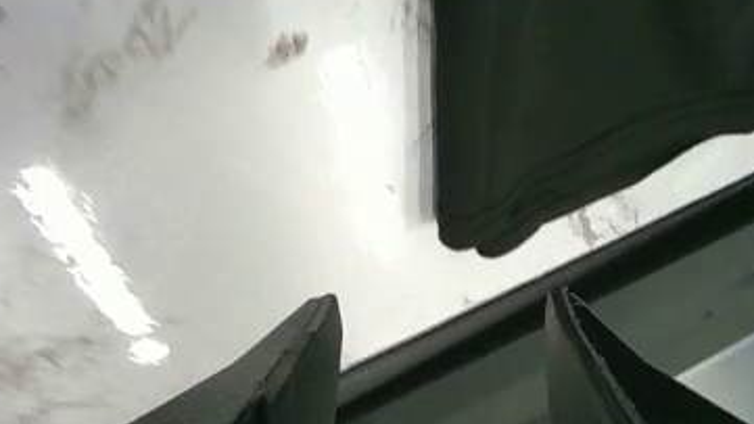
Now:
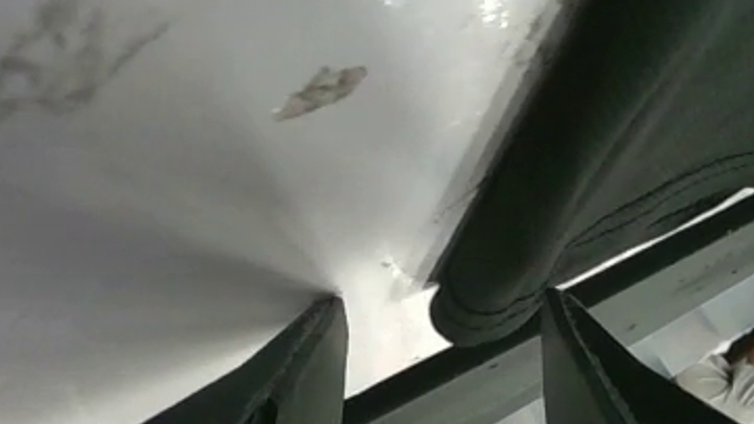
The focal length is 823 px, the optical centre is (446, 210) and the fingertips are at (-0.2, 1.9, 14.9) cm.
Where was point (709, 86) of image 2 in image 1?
[581, 36]
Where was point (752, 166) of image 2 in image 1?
[686, 118]
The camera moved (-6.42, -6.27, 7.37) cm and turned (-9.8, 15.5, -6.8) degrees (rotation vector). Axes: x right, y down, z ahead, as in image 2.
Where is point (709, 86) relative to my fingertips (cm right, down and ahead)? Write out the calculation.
In image 1: (581, 36)
Lens distortion: small
Corrected for the turn = (581, 36) rotated by (9.8, -15.5, 6.8) degrees = (387, -111)
Parallax in x = 387 − 709 = -322 px
Pixels from centre = 387 − 446 = -59 px
Depth = (focal length × move right − pixels from centre × move ahead) / parallax = (823 × (-6.42) − (-59) × 7.37) / (-322) = (-5283.66 − (-434.83)) / (-322) = -4848.83 / (-322) = 15.1 cm
Right of the camera = (x − centre x) × depth / focal length = (709 − 446) × 15.1 / 823 = 4.8 cm
Down from the camera = (y − centre y) × depth / focal length = (86 − 210) × 15.1 / 823 = -2.3 cm
From the fingertips = (right, down, depth) − fingertips = (4.8, -2.3, 15.1) − (-0.2, 1.9, 14.9) = (5.0, -4.2, 0.2) cm
Is that point where the fingertips would close? no
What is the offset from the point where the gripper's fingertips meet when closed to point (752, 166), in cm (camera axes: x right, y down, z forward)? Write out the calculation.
In image 1: (686, 118)
Lens distortion: small
Corrected for the turn = (686, 118) rotated by (9.8, -15.5, 6.8) degrees = (478, -6)
Parallax in x = 478 − 752 = -274 px
Pixels from centre = 478 − 446 = 32 px
Depth = (focal length × move right − pixels from centre × move ahead) / parallax = (823 × (-6.42) − 32 × 7.37) / (-274) = (-5283.66 − 235.84) / (-274) = -5519.5 / (-274) = 20.1 cm
Right of the camera = (x − centre x) × depth / focal length = (752 − 446) × 20.1 / 823 = 7.5 cm
Down from the camera = (y − centre y) × depth / focal length = (166 − 210) × 20.1 / 823 = -1.1 cm
From the fingertips = (right, down, depth) − fingertips = (7.5, -1.1, 20.1) − (-0.2, 1.9, 14.9) = (7.7, -3.0, 5.2) cm
Is that point where the fingertips would close? no
